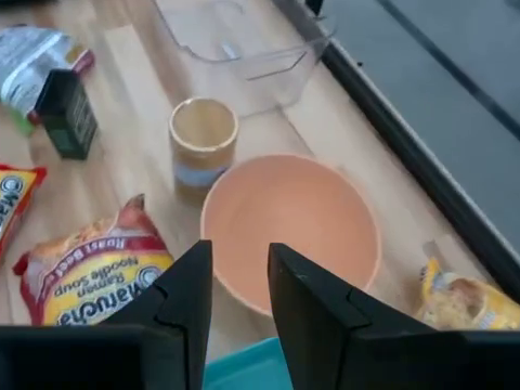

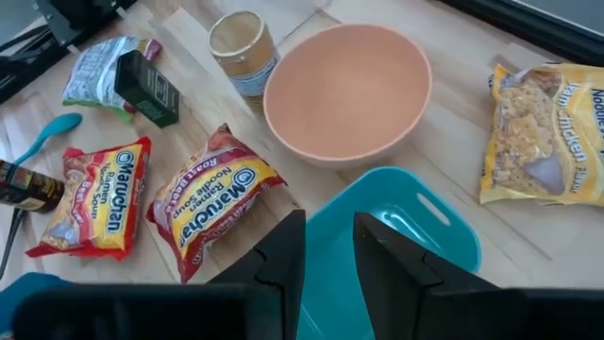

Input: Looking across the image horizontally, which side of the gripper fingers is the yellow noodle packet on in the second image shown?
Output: Right.
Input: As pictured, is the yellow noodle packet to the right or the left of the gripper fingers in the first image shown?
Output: Right.
